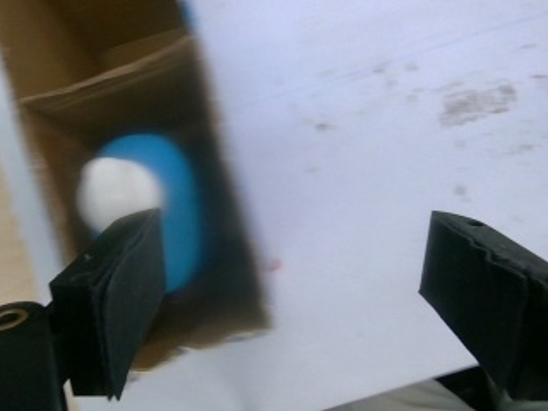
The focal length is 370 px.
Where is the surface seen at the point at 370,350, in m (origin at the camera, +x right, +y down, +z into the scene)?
(0.091, 0.137, 0.355)

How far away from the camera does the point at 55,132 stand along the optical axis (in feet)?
0.678

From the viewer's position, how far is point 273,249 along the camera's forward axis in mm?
351

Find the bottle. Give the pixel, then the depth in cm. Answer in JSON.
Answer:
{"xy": [178, 206], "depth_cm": 17.6}

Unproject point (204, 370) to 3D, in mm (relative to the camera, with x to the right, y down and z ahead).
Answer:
(-66, 157, 348)

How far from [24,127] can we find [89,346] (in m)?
0.161

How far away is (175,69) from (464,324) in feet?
0.595

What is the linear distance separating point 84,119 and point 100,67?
0.478 feet

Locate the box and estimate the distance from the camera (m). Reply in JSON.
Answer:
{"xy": [107, 77], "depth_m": 0.180}

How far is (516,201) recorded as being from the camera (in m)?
0.361

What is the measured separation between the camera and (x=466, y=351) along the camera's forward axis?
35.9cm

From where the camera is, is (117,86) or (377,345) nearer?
(117,86)

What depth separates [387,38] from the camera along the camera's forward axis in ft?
1.168

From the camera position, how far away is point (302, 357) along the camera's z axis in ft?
1.156

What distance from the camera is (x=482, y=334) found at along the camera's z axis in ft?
0.266

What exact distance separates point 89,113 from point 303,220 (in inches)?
8.05

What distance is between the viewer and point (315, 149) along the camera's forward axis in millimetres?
353
